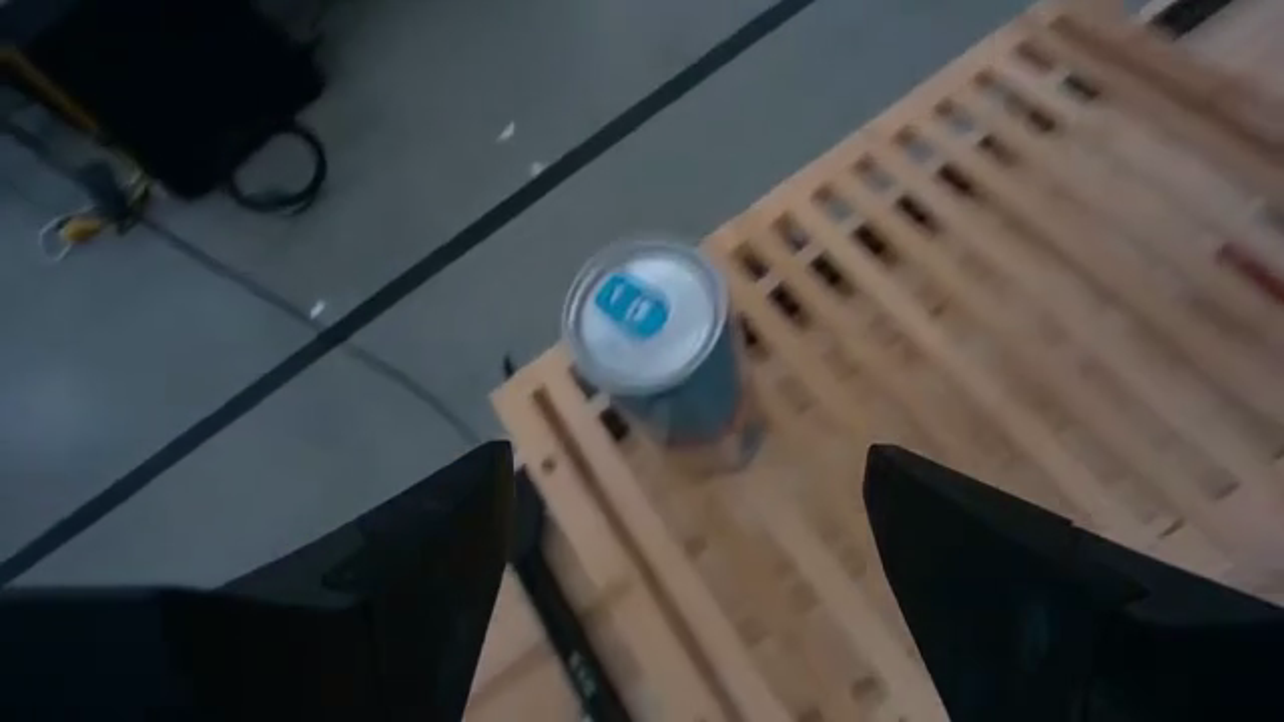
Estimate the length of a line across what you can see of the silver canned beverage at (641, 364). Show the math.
Physical size ≈ 4.8 cm
Opposite edges: (586, 379), (735, 340)
Size in pixels = √((735 - 586)² + (379 - 340)²) = 154 px
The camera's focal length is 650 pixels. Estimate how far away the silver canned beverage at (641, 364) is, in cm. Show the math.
Depth = focal length · physical size / size in pixels = 650 · 4.8 / 154 = 20.3 cm
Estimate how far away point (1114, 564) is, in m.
0.07
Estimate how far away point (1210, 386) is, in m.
0.27
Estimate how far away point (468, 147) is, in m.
1.85
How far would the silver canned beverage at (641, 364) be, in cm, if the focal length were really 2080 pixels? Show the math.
Depth = focal length · physical size / size in pixels = 2080 · 4.8 / 154 = 64.8 cm
